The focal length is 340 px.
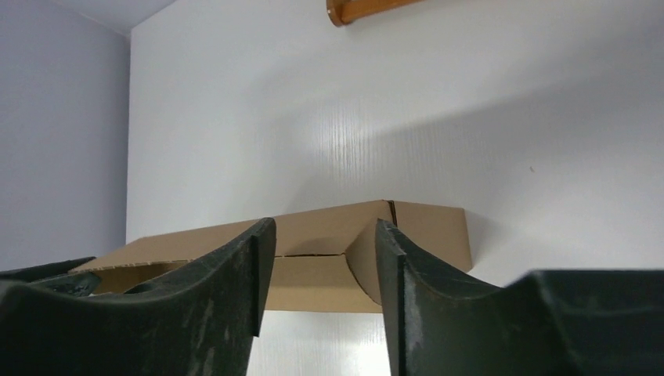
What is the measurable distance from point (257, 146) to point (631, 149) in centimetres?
41.9

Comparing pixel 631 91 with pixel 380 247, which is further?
pixel 631 91

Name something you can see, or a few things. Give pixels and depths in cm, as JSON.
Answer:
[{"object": "box", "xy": [313, 258], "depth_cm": 16.4}]

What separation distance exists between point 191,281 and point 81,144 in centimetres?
75.7

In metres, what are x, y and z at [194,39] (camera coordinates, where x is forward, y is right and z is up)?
(0.591, -0.252, 0.257)

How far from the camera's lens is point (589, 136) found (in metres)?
0.287

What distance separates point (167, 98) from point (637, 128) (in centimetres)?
67.0

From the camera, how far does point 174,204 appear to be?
23.17 inches

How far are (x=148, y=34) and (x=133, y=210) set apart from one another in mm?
352

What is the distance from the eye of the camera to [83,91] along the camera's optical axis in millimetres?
675

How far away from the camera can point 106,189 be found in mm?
694

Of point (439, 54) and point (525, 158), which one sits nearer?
point (525, 158)

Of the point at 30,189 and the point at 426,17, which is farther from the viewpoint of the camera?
the point at 30,189

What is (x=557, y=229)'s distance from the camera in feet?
0.966

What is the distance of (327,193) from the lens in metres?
0.423

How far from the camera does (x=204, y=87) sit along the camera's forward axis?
567mm

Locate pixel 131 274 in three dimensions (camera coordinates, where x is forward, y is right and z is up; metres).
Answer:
(0.283, -0.174, -0.074)

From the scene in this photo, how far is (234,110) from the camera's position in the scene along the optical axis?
52.4cm
